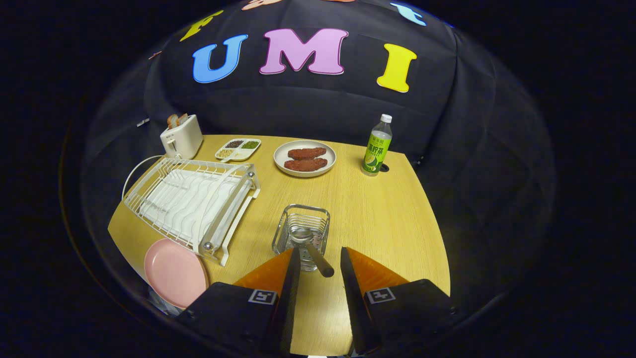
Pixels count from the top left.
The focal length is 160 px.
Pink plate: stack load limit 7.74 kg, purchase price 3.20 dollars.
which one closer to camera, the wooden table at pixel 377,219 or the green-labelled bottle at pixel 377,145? Of the wooden table at pixel 377,219 and the green-labelled bottle at pixel 377,145, the shallower in depth is the wooden table.
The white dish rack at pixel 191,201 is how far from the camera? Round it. The white dish rack at pixel 191,201 sits 32 cm from the camera.
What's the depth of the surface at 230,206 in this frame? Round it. From the lens, the surface at 230,206 is about 34 cm away.
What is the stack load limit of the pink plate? The pink plate's stack load limit is 7.74 kg.
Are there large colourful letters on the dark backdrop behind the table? Yes, there are.
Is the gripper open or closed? It is open.
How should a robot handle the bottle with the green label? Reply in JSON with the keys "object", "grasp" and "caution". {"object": "bottle with green label", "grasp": "close the jaws around the body from the side and keep it upright", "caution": "grip gently so the plastic is not crushed and the bottle does not tip"}
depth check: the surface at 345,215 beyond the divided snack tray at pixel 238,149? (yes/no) no
